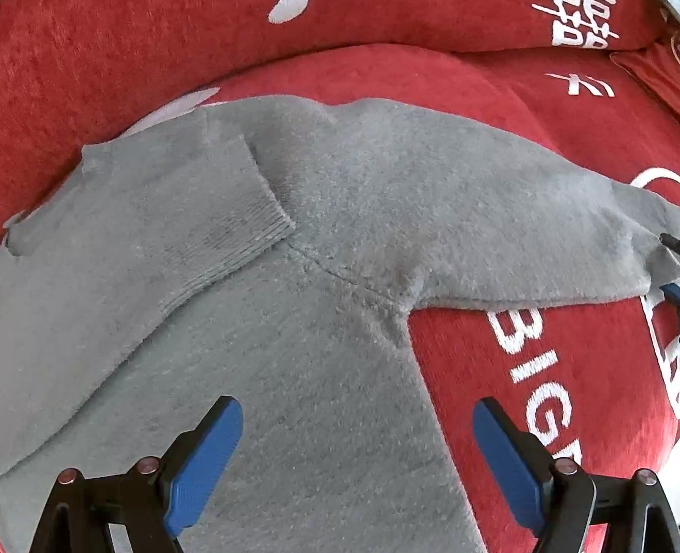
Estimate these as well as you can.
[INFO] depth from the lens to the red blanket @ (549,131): 22.8 cm.
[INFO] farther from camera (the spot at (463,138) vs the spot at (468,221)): The spot at (463,138).
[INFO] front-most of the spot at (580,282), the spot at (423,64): The spot at (580,282).
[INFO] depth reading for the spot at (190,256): 15.7 cm.
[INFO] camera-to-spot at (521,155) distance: 19.3 cm.
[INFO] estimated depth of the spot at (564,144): 22.5 cm.
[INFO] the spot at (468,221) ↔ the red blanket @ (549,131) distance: 17.9 cm.
